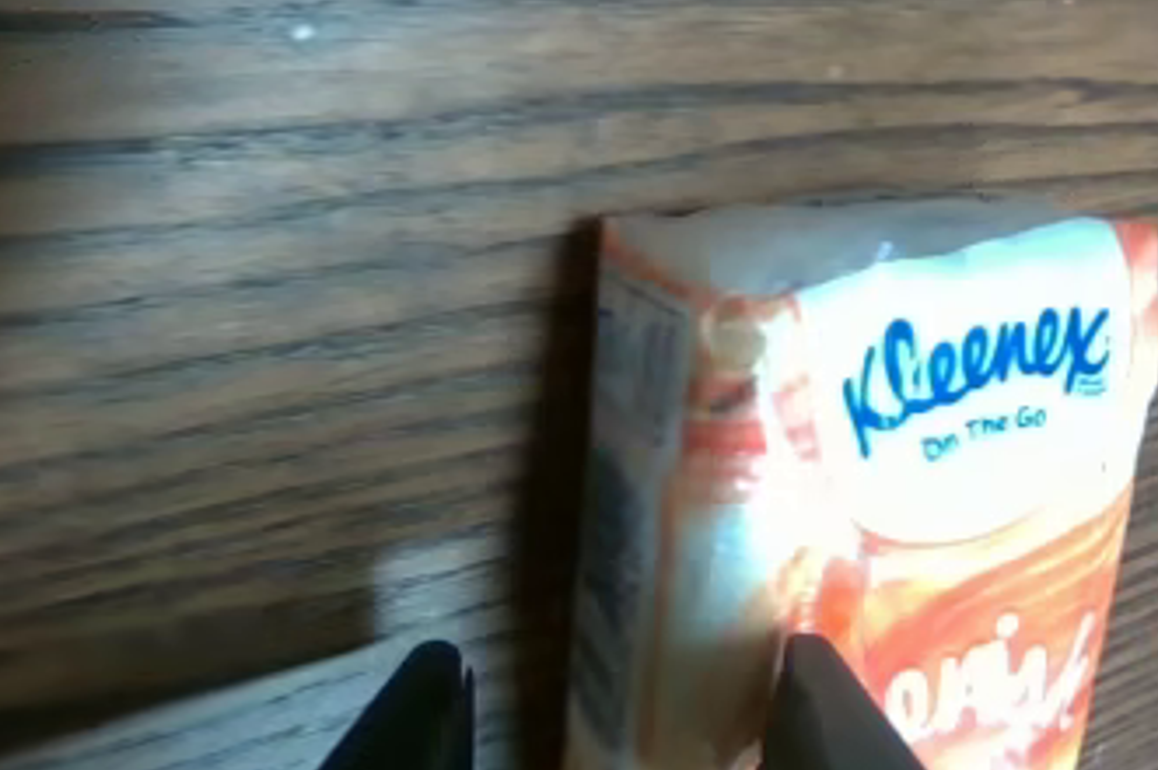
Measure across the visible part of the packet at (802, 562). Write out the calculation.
True span ≈ 5.2 cm
Opposite edges: (582, 545), (1112, 587)
Span in the image = √((1112 - 582)² + (587 - 545)²) = 532 px
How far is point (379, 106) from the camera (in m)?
0.09
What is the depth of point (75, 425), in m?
0.09
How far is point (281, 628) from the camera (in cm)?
10.0
